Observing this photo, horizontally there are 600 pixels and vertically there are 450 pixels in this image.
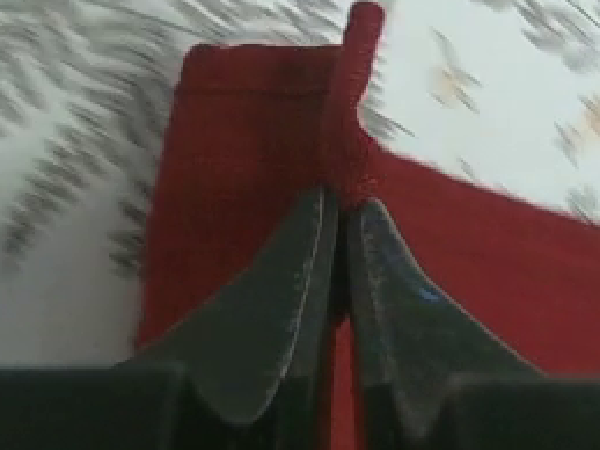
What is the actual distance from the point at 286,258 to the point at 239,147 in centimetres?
6.2

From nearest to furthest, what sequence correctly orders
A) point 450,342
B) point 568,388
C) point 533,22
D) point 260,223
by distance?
point 568,388
point 450,342
point 260,223
point 533,22

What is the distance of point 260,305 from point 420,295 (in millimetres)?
17

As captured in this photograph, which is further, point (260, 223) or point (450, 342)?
point (260, 223)

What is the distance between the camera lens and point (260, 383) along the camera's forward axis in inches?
3.04

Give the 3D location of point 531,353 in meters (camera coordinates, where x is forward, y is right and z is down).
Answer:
(0.240, 0.061, 0.033)

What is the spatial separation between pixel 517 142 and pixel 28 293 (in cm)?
13.3

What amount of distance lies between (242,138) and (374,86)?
4.9 cm

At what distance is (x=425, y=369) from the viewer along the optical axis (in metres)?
0.081

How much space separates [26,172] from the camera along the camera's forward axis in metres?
0.164

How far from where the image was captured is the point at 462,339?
88 mm

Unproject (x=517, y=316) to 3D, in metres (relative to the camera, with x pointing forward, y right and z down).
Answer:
(0.238, 0.057, 0.023)

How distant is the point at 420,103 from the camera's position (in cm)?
21.8

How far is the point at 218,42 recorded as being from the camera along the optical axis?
0.607ft

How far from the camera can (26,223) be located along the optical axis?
16.5 centimetres

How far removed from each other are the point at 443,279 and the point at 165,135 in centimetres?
8.1

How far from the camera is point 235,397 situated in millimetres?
73

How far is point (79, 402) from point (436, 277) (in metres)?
0.191

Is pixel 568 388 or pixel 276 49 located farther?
pixel 276 49

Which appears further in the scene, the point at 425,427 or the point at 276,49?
the point at 276,49

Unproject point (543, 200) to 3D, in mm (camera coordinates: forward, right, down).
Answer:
(246, 66, -7)

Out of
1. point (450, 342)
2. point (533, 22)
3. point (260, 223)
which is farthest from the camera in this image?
point (533, 22)

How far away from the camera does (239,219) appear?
172 millimetres
